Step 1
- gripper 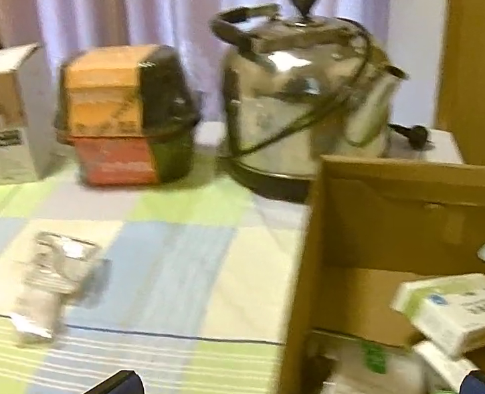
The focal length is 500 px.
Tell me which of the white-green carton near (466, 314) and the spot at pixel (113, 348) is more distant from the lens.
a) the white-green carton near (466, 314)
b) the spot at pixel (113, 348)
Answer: b)
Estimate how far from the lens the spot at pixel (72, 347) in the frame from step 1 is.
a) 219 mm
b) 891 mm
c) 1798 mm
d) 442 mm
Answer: d)
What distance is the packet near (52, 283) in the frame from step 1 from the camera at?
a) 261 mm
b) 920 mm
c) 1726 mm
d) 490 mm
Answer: d)
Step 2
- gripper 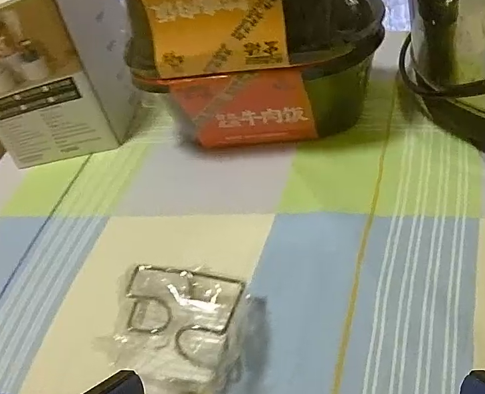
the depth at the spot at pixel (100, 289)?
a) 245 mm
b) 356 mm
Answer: b)
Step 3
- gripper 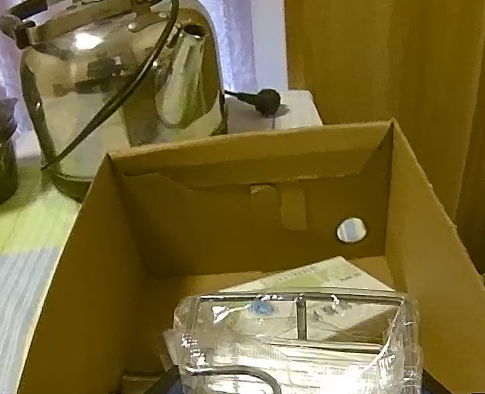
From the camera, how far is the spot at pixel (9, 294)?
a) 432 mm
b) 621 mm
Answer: a)
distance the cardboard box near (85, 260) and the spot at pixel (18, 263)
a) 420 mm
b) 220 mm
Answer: b)
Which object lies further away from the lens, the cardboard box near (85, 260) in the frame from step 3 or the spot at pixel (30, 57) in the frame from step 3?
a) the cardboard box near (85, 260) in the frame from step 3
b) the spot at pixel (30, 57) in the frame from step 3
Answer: b)
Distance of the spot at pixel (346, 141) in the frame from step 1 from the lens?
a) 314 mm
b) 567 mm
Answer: b)
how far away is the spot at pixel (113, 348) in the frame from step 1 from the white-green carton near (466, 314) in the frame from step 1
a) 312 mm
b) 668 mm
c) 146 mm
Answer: a)
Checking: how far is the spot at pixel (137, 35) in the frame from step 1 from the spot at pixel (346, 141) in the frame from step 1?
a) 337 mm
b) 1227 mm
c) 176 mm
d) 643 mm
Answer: b)
